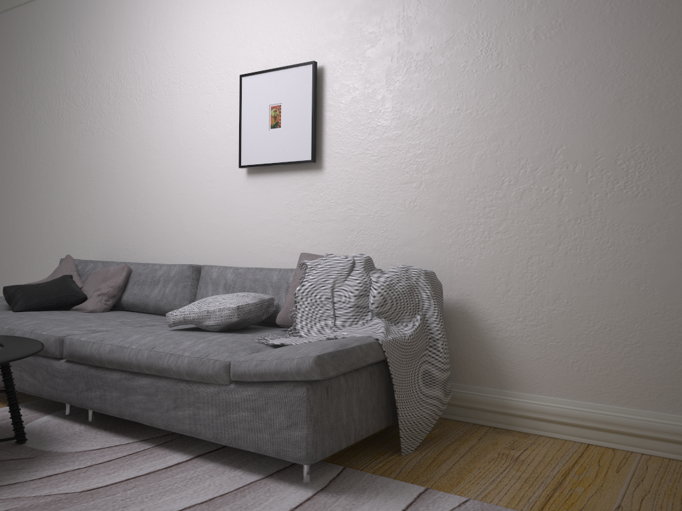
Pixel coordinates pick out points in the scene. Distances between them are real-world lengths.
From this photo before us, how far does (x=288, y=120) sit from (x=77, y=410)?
1.94m

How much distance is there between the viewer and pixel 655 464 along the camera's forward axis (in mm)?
2390

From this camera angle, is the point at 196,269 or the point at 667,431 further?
the point at 196,269

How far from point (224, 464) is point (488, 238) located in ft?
5.15

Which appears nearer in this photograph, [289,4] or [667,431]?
[667,431]

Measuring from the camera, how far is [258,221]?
3.66m

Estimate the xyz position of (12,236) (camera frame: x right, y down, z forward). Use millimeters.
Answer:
(-3099, -173, 5190)

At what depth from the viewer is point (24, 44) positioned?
5062mm

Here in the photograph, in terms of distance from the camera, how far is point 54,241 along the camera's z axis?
484 centimetres

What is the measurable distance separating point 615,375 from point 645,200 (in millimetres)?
768

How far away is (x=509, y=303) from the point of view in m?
2.83

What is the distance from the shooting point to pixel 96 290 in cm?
368

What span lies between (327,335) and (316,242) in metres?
0.93

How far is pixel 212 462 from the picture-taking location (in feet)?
7.60

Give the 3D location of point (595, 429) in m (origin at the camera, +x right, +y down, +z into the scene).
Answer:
(1.02, 0.77, 2.60)

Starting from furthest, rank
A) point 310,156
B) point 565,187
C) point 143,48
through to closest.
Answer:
point 143,48, point 310,156, point 565,187

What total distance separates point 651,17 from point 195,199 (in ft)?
9.32

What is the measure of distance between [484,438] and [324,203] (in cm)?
155

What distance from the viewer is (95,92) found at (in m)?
4.54

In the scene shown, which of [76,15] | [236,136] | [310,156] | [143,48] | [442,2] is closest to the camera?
[442,2]

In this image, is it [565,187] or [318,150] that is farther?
[318,150]

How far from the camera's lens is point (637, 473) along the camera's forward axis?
229 cm

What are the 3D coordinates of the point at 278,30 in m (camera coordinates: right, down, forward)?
(-0.52, -1.37, 3.57)
